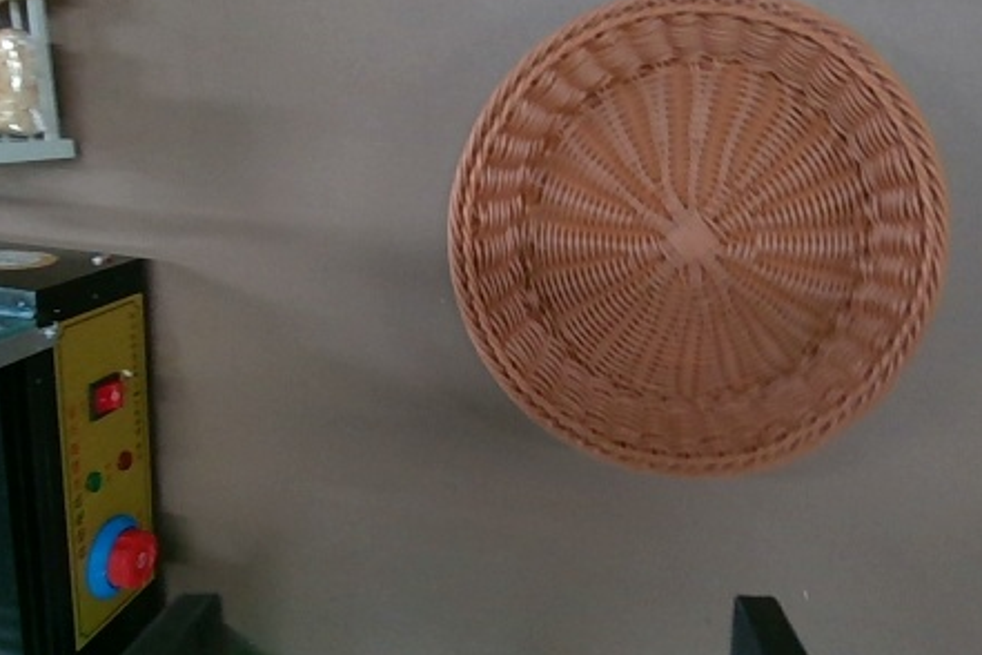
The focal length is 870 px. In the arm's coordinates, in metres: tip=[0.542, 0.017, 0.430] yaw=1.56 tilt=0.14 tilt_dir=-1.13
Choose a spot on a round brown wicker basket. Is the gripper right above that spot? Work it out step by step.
Round brown wicker basket: at (700, 208)
Going straight down, the gripper lands at: (608, 269)
Offset right in the picture ≈ 0.058 m
Offset up in the picture ≈ 0.041 m
Picture right, in the arm's axes = (cos(yaw), sin(yaw)) = (cos(1.56), sin(1.56)) = (0.011, 1.000)
Picture up, in the arm's axes = (-sin(yaw), cos(yaw)) = (-1.000, 0.011)
Move = offset right · picture right + offset up · picture up = 0.058 · (0.011, 1.000) + 0.041 · (-1.000, 0.011) = (-0.040, 0.058) m
New position = tip + move = (0.542, 0.017) + (-0.040, 0.058) = (0.502, 0.075) m
Distance to move = √((-0.040)² + 0.058²) = 0.070 m
Lined up (within 0.02 m)? 0.070 ≥ 0.02, so no
